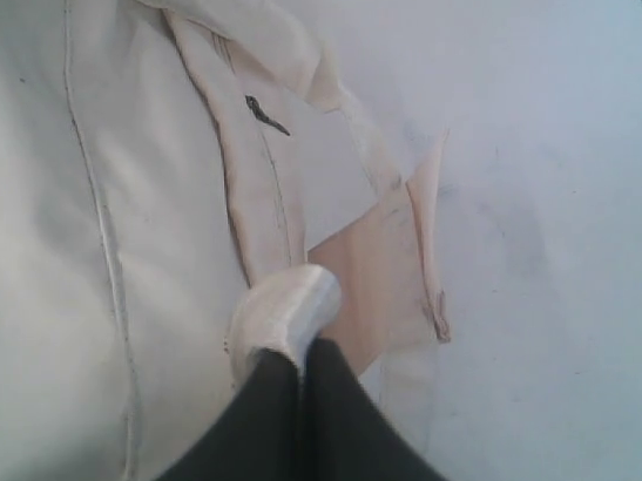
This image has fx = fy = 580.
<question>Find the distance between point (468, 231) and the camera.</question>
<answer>roughly 40.8 cm</answer>
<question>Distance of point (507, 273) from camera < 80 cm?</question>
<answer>yep</answer>
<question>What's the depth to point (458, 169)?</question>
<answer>roughly 42.4 cm</answer>
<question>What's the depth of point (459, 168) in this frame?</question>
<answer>roughly 42.4 cm</answer>
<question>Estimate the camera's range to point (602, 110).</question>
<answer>roughly 44.2 cm</answer>
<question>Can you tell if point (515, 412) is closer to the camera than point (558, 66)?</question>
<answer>yep</answer>
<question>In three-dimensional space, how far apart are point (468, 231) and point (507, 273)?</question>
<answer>roughly 3.8 cm</answer>
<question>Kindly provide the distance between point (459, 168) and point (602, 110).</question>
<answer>roughly 12.0 cm</answer>
